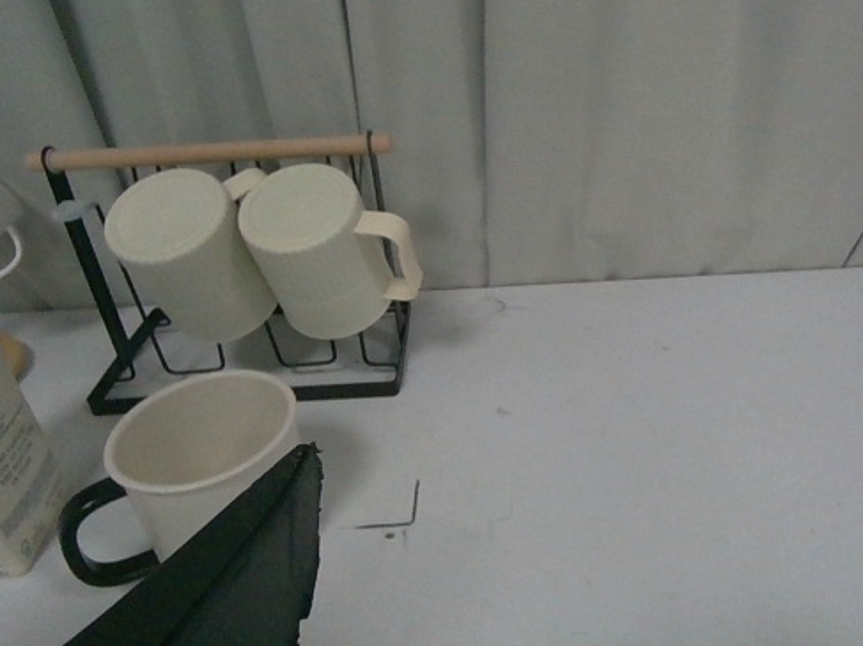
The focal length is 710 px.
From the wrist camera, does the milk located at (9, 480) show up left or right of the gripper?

Left.

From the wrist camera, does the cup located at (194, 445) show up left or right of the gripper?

Left.

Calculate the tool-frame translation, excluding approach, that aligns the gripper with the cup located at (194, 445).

Left: 19.9 centimetres, down: 21.0 centimetres.

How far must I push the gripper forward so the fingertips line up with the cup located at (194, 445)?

22.9 centimetres.

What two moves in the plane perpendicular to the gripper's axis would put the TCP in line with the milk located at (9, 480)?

Left: 29.1 centimetres, down: 21.3 centimetres.

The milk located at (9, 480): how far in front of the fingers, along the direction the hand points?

20.2 centimetres.

